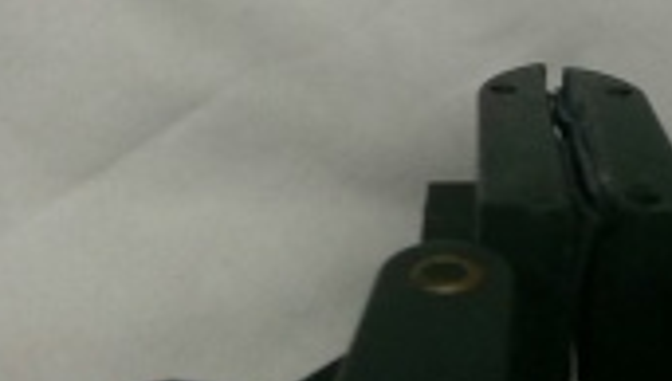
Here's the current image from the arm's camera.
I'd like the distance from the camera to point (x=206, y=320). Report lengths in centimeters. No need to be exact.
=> 10
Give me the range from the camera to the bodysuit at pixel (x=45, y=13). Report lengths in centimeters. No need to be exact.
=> 10
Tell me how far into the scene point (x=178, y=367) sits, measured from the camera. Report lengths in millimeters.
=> 95
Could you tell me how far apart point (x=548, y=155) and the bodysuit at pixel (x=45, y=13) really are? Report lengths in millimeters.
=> 62
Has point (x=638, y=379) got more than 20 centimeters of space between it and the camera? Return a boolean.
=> False
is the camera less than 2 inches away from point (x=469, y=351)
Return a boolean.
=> False
